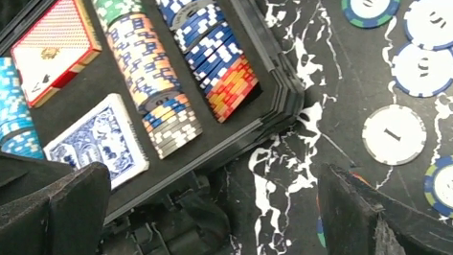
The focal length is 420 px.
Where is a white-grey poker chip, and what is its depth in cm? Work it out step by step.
Pixel: (394, 133)
Edges: (366, 149), (421, 121)
Size in the image = √((421 − 366)² + (149 − 121)²) = 62 px
True size ≈ 3.9 cm
Depth = focal length × true size ÷ size in the image = 420 × 3.9 ÷ 62 = 26.4 cm
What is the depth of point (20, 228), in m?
0.09
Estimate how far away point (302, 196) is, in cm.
30.8
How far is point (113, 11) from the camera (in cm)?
31.4
